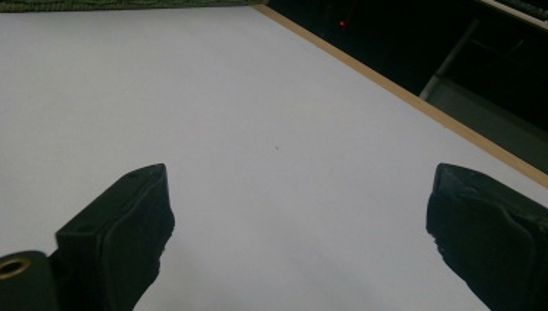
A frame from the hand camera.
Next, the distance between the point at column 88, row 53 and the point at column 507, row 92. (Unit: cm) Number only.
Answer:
168.8
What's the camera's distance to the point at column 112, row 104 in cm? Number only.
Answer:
22.9
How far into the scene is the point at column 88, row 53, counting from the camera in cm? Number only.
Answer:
26.8
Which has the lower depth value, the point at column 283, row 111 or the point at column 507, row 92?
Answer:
point at column 283, row 111
